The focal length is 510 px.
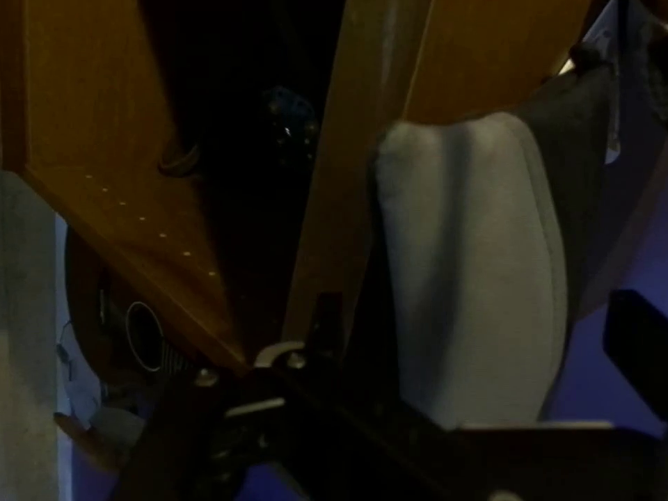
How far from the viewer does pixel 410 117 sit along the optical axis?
14.6 cm

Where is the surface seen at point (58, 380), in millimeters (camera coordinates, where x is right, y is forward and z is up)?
(-954, 1873, -454)

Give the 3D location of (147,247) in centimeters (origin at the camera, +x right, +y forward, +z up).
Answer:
(-12.5, 35.6, 0.2)

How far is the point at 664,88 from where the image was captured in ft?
0.625

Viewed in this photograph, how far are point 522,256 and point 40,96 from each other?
1.407 ft

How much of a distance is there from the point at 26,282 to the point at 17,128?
4.622 ft

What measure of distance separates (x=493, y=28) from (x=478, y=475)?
13.4cm

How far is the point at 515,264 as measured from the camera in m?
0.126

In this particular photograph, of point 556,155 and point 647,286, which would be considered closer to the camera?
point 556,155

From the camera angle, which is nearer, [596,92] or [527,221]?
[527,221]

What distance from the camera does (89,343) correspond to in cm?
105.4

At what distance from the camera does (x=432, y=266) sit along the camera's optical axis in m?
0.121

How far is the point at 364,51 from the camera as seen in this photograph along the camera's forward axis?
146mm

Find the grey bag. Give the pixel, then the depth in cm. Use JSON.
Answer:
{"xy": [472, 264], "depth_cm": 12.3}

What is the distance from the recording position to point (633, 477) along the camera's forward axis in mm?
78

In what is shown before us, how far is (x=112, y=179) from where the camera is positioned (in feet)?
1.513

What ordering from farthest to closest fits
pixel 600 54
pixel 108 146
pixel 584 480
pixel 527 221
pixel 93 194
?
pixel 108 146 > pixel 93 194 > pixel 600 54 > pixel 527 221 > pixel 584 480

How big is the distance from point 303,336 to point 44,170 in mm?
359
